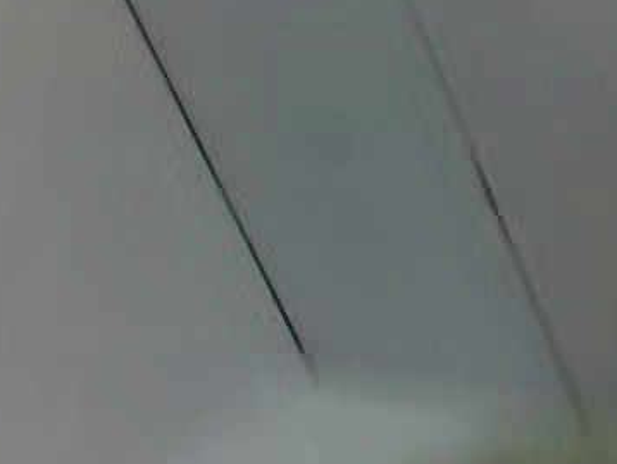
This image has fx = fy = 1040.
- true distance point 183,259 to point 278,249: 98 mm
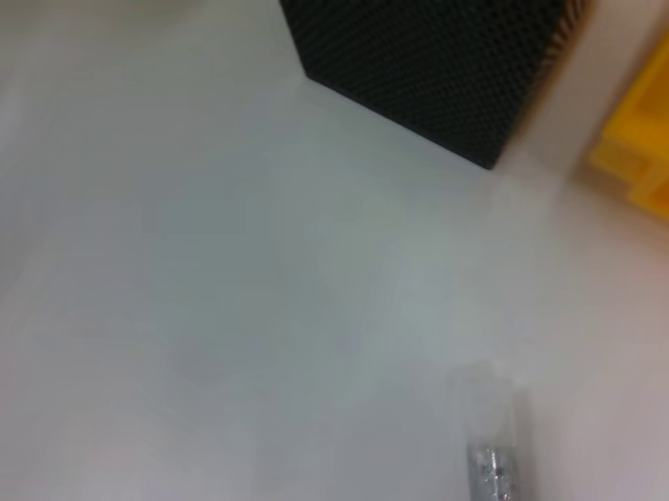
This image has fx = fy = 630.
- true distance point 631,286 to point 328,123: 109 mm
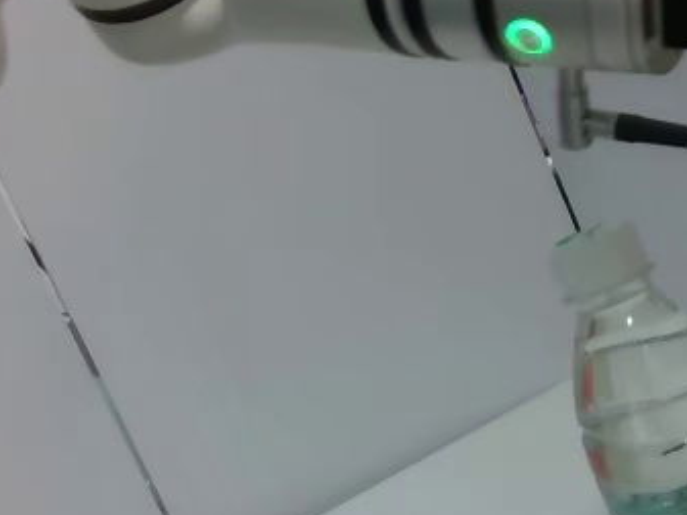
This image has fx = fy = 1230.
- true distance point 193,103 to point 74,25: 98 mm
